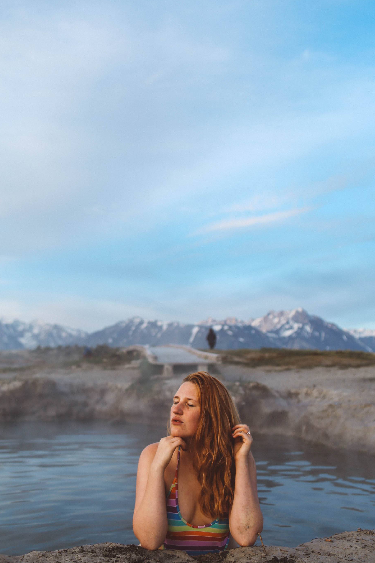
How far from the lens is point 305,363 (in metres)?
23.4

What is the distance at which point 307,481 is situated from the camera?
295 inches

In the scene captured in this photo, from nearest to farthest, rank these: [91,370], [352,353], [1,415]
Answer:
[1,415] < [91,370] < [352,353]

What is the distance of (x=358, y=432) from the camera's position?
32.9 feet

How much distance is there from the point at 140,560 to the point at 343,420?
29.6 feet

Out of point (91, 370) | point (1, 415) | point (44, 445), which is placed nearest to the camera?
point (44, 445)

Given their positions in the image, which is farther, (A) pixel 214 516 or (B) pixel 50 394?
(B) pixel 50 394

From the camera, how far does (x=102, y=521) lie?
5590mm

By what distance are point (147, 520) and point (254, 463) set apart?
0.73m

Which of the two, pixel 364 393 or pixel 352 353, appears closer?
pixel 364 393

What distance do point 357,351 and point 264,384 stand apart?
16.4m

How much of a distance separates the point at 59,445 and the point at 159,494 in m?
8.81

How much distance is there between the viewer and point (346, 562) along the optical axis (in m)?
2.79

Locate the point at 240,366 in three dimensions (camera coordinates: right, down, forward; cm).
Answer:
(254, 407, 2297)

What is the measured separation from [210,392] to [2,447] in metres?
9.02

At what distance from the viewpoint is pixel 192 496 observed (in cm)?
295

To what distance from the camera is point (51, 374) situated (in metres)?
21.0

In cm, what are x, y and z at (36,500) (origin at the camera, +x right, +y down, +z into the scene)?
(-199, 288, 640)

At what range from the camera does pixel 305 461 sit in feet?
29.3

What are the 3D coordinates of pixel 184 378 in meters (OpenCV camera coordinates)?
(-0.02, 0.61, 3.04)

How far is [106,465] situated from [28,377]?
10.8 metres

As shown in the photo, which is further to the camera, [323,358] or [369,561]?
[323,358]

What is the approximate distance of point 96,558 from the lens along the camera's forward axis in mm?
2667
